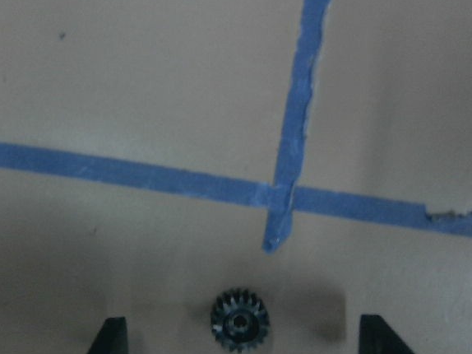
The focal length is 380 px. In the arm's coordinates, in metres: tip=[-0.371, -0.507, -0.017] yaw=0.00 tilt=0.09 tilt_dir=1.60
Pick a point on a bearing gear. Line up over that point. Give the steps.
Bearing gear: pixel (238, 315)
Where the gripper would land: (240, 324)
Gap right in the image ≈ -0.001 m
Gap up in the image ≈ 0.008 m
Image right, in the arm's axes = (cos(yaw), sin(yaw)) = (cos(0.00), sin(0.00)) = (1.000, 0.000)
Image up, in the arm's axes = (-sin(yaw), cos(yaw)) = (0.000, 1.000)
Move = gap right × image right + gap up × image up = -0.001 × (1.000, 0.000) + 0.008 × (0.000, 1.000) = (-0.001, 0.008) m
Target = tip + move = (-0.371, -0.507) + (-0.001, 0.008) = (-0.372, -0.499) m
Distance to move = √((-0.001)² + 0.008²) = 0.008 m
Lined up to begin with (within 0.02 m)? 0.008 < 0.02, so yes
